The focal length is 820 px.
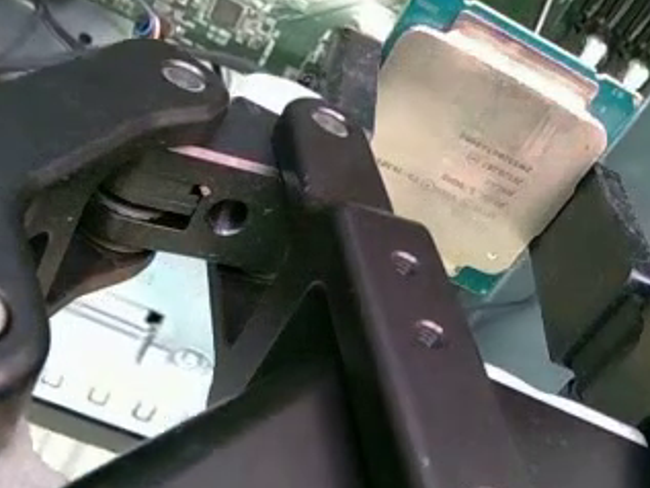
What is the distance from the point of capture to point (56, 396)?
34.1cm

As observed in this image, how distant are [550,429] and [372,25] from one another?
0.26 metres

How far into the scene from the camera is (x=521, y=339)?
13.29 inches

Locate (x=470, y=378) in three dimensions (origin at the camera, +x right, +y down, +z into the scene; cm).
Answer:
(1.4, 1.2, 7.5)

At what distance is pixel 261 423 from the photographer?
0.07 metres

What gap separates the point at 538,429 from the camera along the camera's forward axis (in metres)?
0.08

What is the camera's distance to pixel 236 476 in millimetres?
65

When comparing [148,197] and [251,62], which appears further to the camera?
[251,62]

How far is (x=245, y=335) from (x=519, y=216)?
6.8 cm

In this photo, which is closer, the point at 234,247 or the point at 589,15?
the point at 234,247

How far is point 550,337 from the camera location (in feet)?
0.44

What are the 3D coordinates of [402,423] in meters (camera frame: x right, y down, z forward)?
(0.006, 0.015, 0.067)

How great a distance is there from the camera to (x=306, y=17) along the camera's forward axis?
12.62 inches

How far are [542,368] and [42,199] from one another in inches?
10.30

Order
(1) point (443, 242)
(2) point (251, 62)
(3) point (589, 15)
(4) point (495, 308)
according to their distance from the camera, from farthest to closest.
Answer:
1. (4) point (495, 308)
2. (2) point (251, 62)
3. (3) point (589, 15)
4. (1) point (443, 242)

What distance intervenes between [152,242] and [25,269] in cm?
3.3

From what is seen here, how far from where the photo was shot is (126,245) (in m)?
0.10

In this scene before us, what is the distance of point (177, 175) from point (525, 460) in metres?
0.05

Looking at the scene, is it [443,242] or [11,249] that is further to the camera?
[443,242]

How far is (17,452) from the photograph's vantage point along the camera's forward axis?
0.07 meters

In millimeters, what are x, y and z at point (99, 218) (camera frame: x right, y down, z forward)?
(-27, -3, 100)

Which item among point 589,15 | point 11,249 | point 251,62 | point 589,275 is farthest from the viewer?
point 251,62

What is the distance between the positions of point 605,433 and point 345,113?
0.181 ft
